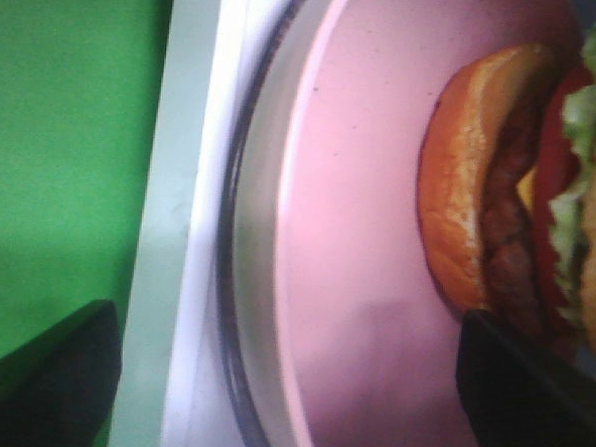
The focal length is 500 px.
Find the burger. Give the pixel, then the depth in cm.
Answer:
(522, 188), 14.9 cm

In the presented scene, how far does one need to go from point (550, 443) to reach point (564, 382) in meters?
0.011

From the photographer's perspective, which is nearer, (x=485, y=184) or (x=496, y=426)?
(x=496, y=426)

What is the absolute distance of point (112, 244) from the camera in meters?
0.148

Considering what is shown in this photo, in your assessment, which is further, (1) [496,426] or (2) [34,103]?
(2) [34,103]

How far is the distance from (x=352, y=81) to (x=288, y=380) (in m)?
0.092

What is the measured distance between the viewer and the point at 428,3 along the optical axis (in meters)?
0.164

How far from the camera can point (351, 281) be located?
162 millimetres

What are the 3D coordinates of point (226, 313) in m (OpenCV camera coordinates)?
(-0.018, 0.023, 0.128)

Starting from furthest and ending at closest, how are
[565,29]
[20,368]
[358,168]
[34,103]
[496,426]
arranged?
[565,29], [358,168], [34,103], [496,426], [20,368]

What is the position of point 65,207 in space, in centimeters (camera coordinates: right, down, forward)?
(-6.4, -0.4, 13.8)

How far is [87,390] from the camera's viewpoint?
0.332ft

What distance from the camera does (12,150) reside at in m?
0.128

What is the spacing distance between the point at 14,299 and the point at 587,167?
0.155m

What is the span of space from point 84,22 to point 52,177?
43 millimetres

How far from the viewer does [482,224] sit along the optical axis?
0.163 m

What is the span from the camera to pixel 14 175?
12.9 centimetres

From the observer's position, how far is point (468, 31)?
0.179 m
